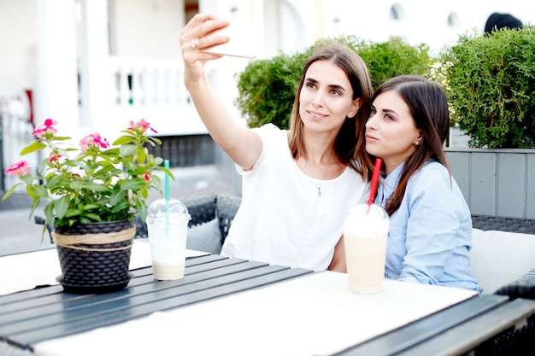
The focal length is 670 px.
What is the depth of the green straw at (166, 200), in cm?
173.5
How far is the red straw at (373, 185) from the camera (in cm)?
160.3
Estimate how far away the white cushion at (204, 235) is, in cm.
316.2
